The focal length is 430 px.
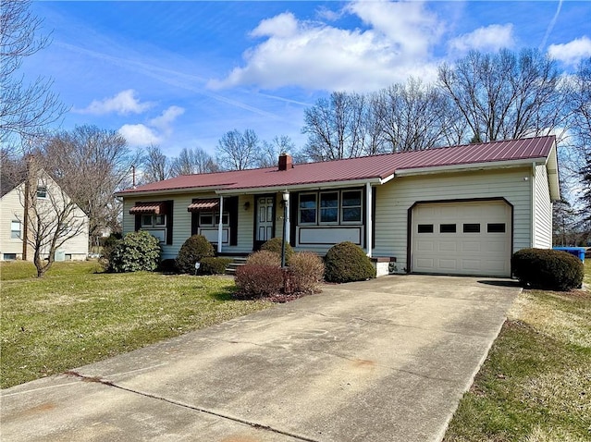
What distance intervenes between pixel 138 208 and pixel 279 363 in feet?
54.1

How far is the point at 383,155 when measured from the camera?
1750 centimetres

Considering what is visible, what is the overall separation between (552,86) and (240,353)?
35.1 m

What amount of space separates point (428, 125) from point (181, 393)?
3463 cm

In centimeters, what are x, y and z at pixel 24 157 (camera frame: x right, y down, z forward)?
(-644, -150, 1018)

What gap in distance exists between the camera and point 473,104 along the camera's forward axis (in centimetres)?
3434

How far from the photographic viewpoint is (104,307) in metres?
8.55

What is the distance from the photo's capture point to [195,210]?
17567 millimetres

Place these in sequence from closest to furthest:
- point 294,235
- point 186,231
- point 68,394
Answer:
point 68,394 < point 294,235 < point 186,231

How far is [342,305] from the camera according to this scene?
25.6 ft

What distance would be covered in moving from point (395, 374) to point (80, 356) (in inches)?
154

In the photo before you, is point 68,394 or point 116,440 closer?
point 116,440

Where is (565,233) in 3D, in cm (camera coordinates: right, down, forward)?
(2485, 115, 3938)

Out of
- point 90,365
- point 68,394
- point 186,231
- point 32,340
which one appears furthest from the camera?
point 186,231

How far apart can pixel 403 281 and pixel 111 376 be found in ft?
26.6

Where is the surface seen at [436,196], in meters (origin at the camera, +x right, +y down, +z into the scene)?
(4.29, -0.75, 13.05)

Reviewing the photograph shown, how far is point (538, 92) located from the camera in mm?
32179

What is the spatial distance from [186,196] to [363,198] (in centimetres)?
830

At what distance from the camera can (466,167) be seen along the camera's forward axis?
12215 mm

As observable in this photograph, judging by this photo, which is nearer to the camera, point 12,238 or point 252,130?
point 12,238

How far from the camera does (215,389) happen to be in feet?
13.4

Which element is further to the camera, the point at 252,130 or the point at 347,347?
the point at 252,130

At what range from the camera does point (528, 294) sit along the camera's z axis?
9.23 metres
